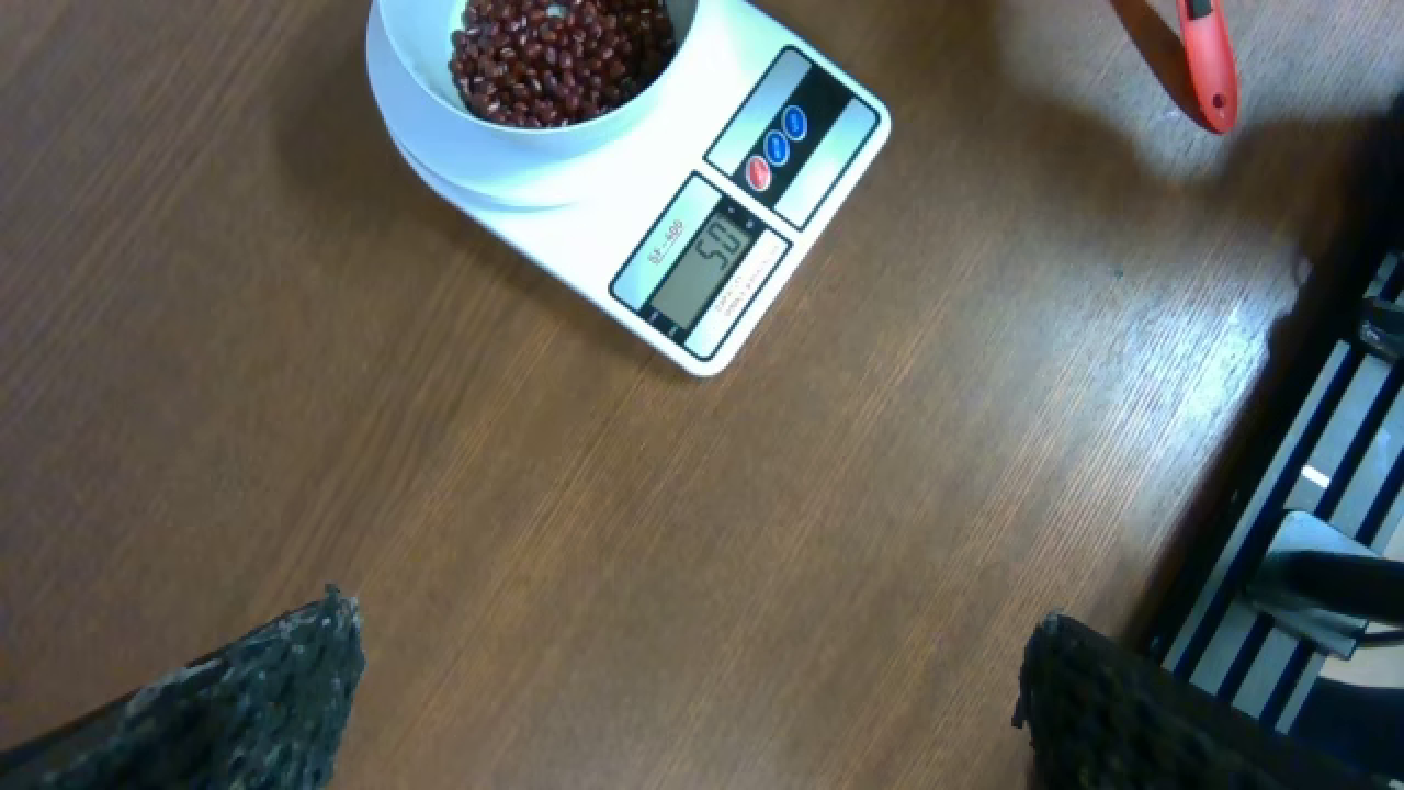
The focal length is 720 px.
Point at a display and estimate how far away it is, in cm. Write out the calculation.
Pixel: (718, 249)
Endpoints: (669, 316), (735, 224)
Size in pixels = sqrt((735 - 669)^2 + (316 - 224)^2) = 113 px
Physical size: about 5.1 cm
Depth = focal length * physical size / size in pixels = 720 * 5.1 / 113 = 32.5 cm
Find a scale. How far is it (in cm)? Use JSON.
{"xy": [670, 216], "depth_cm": 31.6}
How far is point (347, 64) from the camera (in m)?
0.345
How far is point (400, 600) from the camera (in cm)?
32.2
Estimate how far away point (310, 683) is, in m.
0.083
